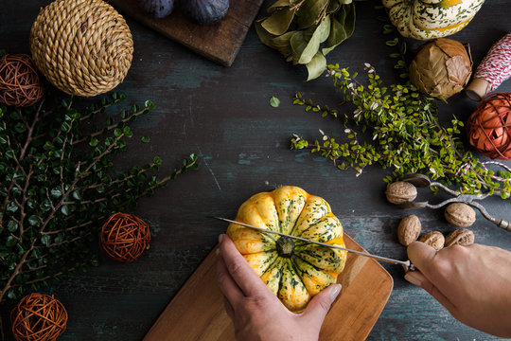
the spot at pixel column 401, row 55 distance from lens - 74 centimeters.
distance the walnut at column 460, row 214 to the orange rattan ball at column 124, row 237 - 43 centimeters.
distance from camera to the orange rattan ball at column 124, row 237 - 65 centimeters.
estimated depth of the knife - 63 centimeters.
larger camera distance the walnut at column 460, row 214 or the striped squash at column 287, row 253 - The walnut.
